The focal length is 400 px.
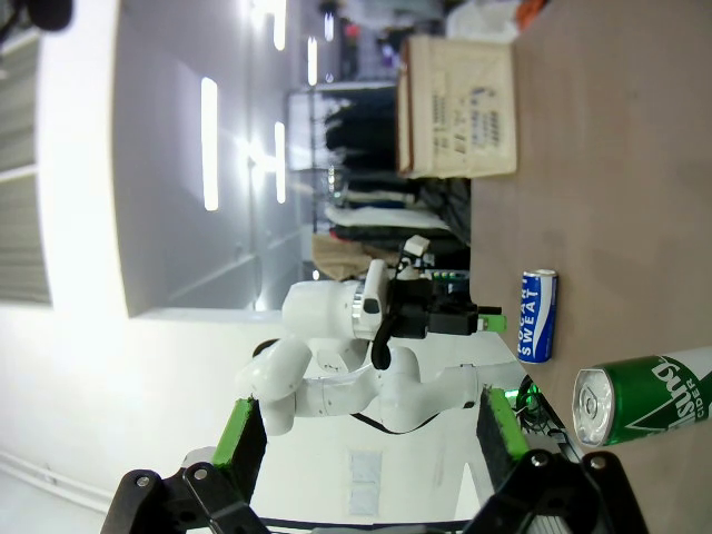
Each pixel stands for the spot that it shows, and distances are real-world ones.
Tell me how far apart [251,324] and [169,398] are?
0.69 metres

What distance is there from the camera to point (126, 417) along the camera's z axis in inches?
79.23

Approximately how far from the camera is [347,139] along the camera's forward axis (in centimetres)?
193.9

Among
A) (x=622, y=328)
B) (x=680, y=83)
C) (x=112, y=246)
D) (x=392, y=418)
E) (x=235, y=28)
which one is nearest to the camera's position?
(x=680, y=83)

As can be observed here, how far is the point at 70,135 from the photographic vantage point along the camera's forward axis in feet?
5.55

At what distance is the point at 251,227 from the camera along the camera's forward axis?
3719 millimetres

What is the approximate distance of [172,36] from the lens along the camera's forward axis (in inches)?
85.13

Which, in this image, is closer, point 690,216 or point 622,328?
point 690,216

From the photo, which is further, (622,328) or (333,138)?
(333,138)

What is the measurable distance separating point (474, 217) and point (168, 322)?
1.56m

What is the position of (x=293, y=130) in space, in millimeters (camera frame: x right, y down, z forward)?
(-662, -1435, 3809)

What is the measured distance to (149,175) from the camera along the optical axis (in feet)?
6.85

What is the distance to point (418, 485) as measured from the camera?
2.06 meters

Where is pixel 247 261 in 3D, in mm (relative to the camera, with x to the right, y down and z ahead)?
(-1038, -125, 3643)

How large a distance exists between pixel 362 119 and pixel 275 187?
240.7cm

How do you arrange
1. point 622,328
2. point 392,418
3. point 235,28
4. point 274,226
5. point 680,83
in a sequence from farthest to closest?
1. point 274,226
2. point 235,28
3. point 392,418
4. point 622,328
5. point 680,83

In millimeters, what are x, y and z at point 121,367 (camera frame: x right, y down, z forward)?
(-1321, 511, 1944)

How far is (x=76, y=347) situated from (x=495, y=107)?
7.869ft

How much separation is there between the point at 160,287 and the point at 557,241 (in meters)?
2.25

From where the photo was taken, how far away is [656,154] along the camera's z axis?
0.28 m

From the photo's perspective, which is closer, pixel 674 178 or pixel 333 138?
pixel 674 178

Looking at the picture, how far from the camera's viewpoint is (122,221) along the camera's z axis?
1.86 metres

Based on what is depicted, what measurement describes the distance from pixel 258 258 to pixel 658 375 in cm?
388.2
